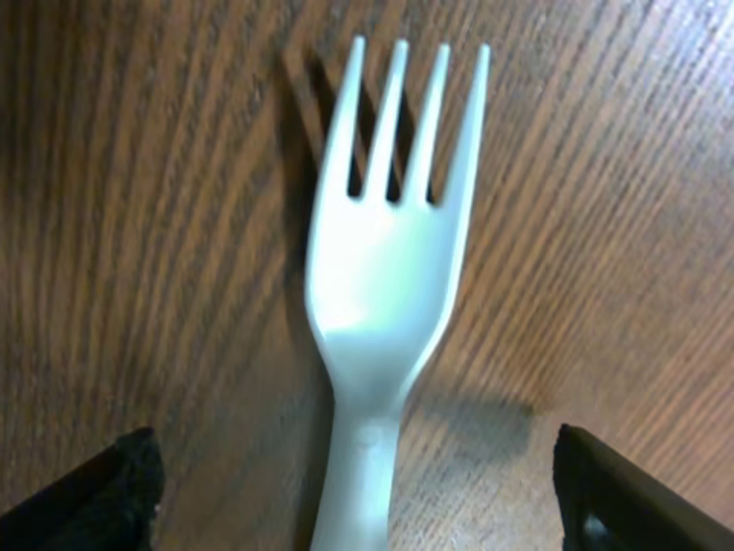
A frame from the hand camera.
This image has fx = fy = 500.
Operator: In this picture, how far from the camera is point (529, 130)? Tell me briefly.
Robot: The distance from the camera to point (529, 130) is 7.8 centimetres.
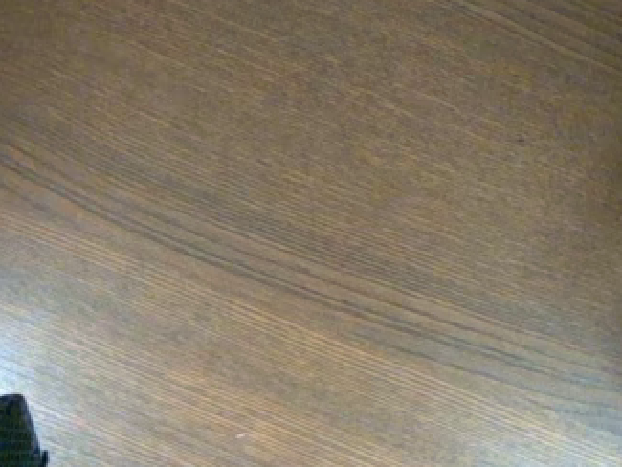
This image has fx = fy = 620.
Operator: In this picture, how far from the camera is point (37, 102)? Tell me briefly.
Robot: The distance from the camera to point (37, 102) is 32.5 centimetres.
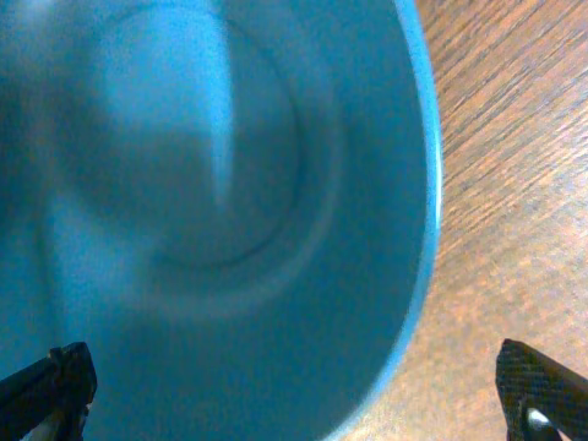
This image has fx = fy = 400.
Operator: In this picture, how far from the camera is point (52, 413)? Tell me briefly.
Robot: The distance from the camera to point (52, 413) is 7.9 centimetres.
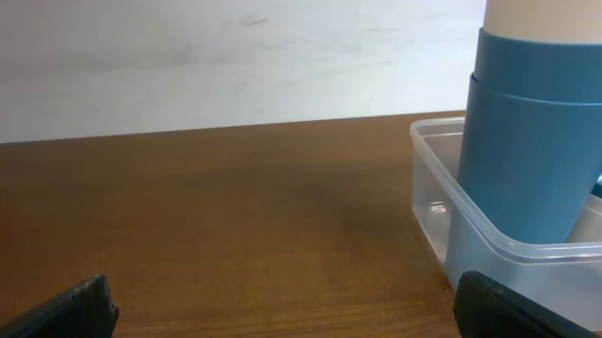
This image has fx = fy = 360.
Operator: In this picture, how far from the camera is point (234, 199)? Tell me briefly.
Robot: The distance from the camera to point (234, 199) is 42.4 centimetres.
